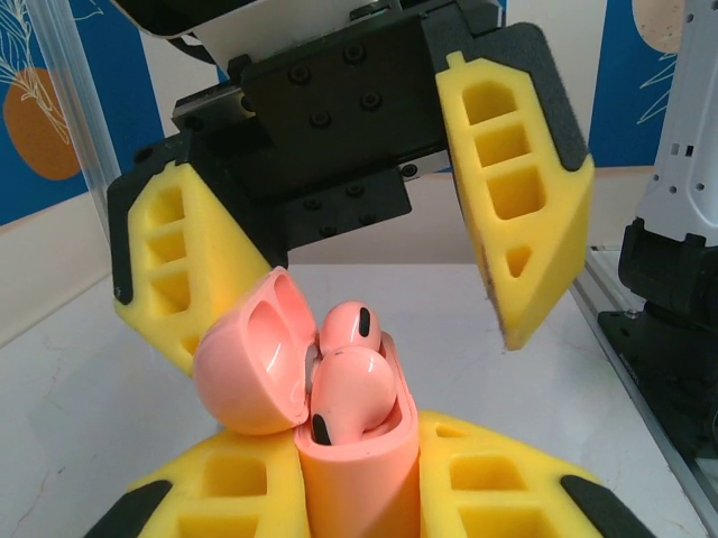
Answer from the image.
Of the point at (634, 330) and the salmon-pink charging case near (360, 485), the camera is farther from the point at (634, 330).
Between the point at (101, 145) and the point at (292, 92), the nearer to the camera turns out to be the point at (292, 92).
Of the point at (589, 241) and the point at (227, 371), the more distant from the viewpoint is the point at (589, 241).
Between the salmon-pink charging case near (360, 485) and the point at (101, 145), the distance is 822 millimeters.
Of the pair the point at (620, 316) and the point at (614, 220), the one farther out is the point at (614, 220).
